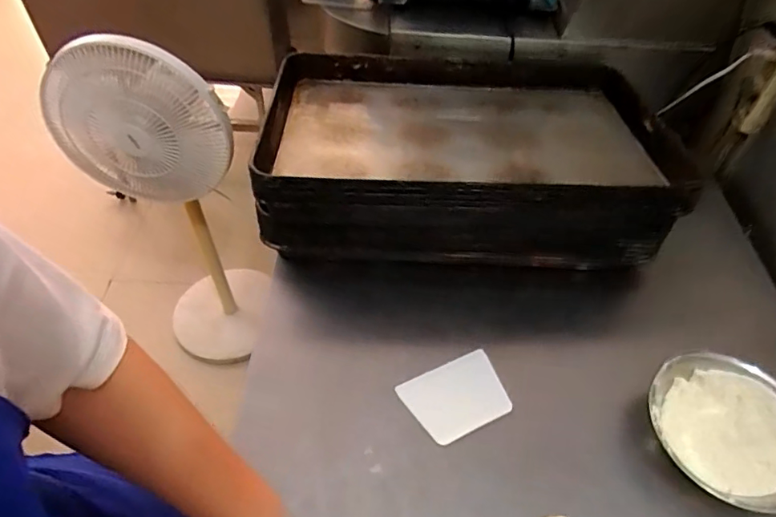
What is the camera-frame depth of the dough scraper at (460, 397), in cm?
64.3
